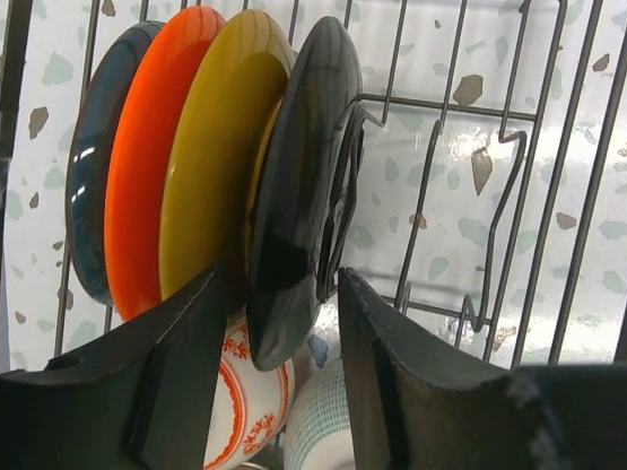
What would the dark plate near column 325, row 80 measure tip to tip? I need it in meters. Leave out the unit. -> 0.129
Quick one: depth of the dark plate near column 325, row 80? I need it in meters. Leave out the unit. -> 0.146
